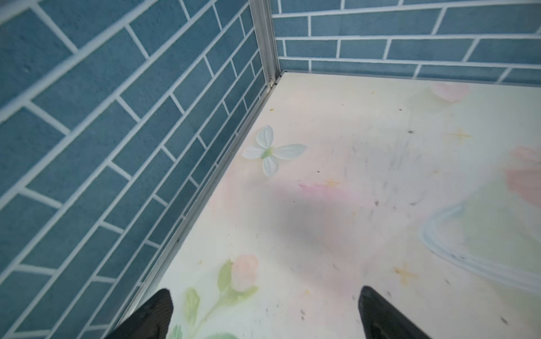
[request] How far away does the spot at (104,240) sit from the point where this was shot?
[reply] Somewhere near 9.5 in.
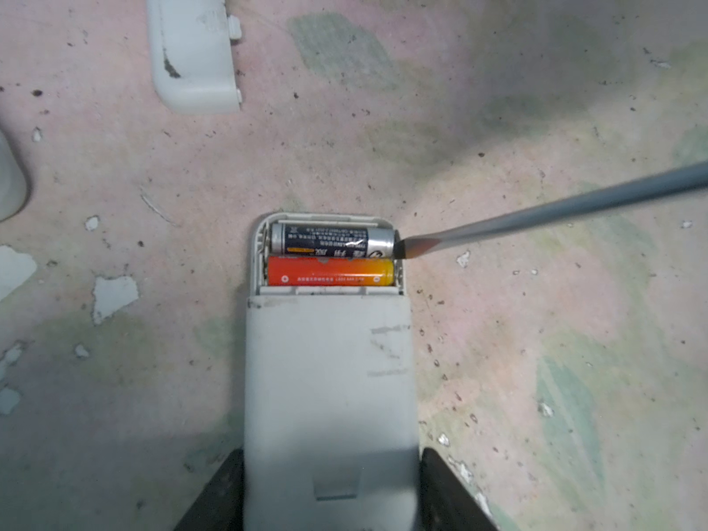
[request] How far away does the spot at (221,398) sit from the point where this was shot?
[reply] Somewhere near 3.5 in.
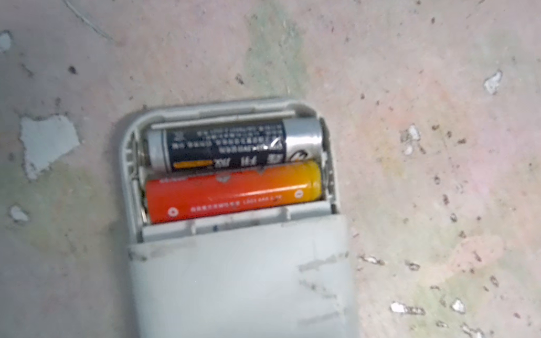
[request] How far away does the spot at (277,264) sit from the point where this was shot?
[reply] Somewhere near 3.2 in.
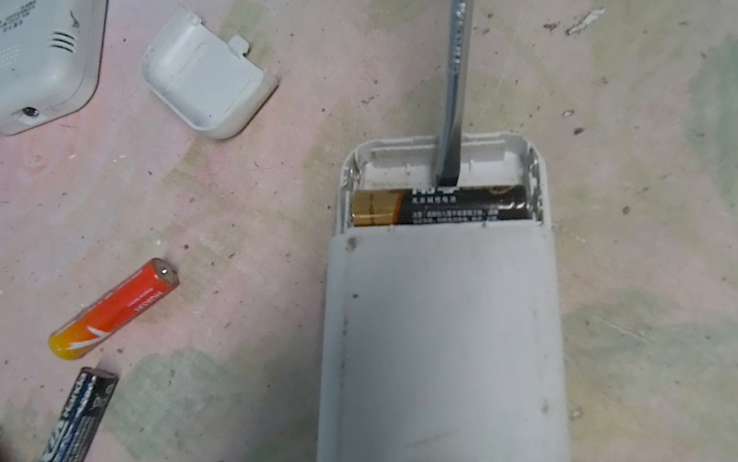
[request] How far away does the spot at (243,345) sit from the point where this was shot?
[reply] Somewhere near 5.5 in.
